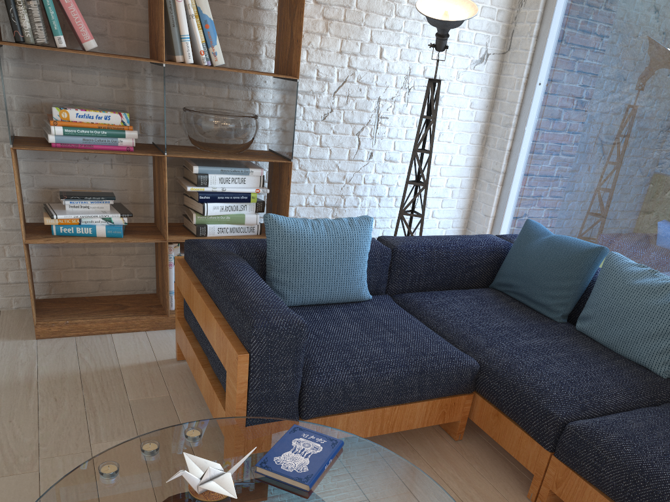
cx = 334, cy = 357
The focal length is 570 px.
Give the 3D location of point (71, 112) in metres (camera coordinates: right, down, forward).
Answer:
(-1.19, -1.11, 2.58)

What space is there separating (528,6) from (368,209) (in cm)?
155

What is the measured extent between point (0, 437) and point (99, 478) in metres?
1.01

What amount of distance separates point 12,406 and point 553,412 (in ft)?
7.02

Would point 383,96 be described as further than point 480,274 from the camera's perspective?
Yes

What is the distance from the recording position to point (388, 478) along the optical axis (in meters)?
1.55

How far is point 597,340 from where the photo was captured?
258cm

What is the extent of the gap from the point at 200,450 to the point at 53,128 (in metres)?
1.84

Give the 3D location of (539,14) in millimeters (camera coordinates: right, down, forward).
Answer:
(1239, -2078, 3457)

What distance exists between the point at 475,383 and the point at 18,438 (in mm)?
1808

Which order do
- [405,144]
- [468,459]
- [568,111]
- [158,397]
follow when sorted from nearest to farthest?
[468,459] < [158,397] < [568,111] < [405,144]

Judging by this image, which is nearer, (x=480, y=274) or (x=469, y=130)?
(x=480, y=274)

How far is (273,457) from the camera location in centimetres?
154

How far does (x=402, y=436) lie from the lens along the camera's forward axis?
8.15 ft

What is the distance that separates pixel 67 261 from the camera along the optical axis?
3179mm

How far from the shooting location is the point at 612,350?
2.51 metres

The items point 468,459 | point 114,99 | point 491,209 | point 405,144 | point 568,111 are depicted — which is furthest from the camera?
point 491,209

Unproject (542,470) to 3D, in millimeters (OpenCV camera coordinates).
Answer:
(767, 418, 2107)

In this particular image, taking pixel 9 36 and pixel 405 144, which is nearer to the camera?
pixel 9 36

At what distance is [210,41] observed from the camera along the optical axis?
2.68 meters

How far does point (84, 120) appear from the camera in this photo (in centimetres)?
262

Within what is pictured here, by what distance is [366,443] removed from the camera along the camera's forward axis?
5.53 ft

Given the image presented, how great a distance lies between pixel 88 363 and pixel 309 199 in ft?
5.57
